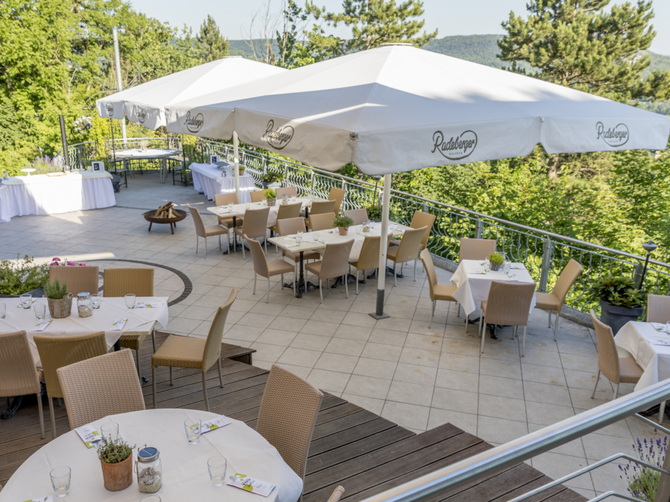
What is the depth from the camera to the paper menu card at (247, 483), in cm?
246.9
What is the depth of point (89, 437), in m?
2.867
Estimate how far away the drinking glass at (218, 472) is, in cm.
247.3
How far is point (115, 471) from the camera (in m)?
2.408
